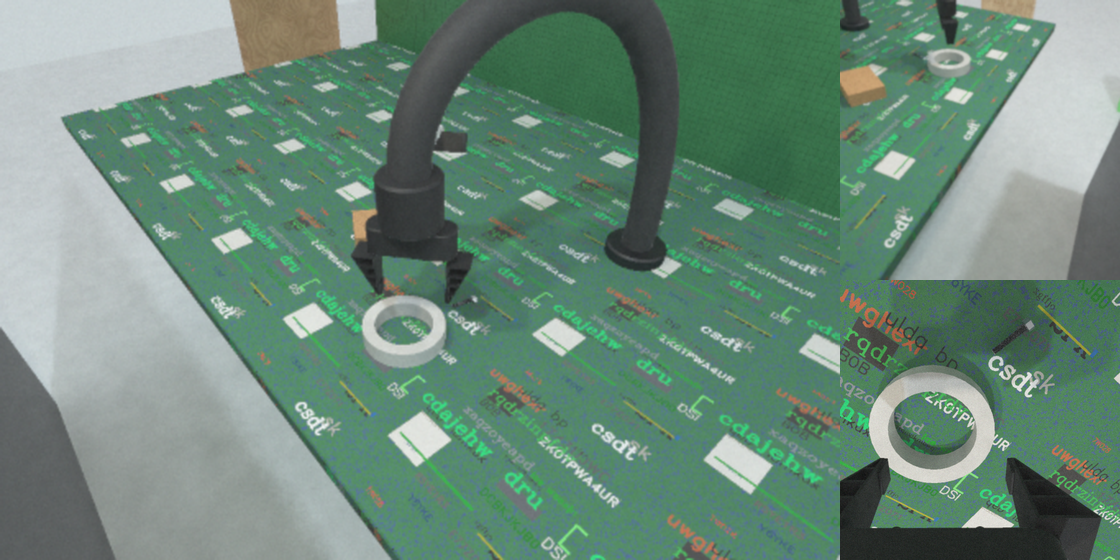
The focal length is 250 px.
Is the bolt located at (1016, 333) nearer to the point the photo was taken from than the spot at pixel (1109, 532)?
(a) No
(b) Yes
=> (b)
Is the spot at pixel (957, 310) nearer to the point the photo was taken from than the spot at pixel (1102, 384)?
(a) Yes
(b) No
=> (a)
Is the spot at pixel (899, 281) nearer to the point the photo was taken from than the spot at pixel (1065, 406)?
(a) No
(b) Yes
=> (b)
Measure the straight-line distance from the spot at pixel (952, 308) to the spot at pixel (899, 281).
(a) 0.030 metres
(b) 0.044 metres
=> (b)
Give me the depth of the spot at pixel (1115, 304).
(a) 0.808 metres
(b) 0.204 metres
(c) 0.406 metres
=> (b)
